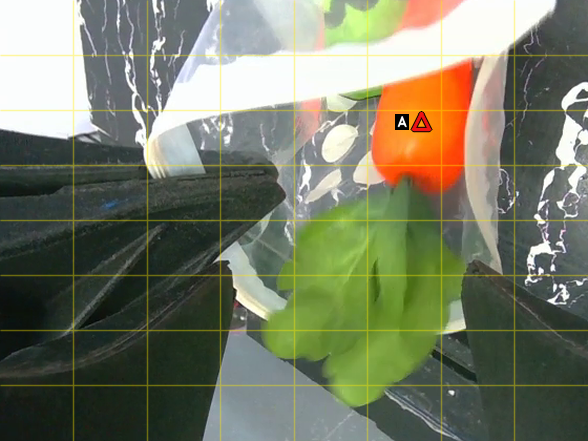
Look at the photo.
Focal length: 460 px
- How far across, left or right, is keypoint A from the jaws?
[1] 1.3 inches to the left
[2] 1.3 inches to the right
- 2
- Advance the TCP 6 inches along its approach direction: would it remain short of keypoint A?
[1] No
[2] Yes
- 1
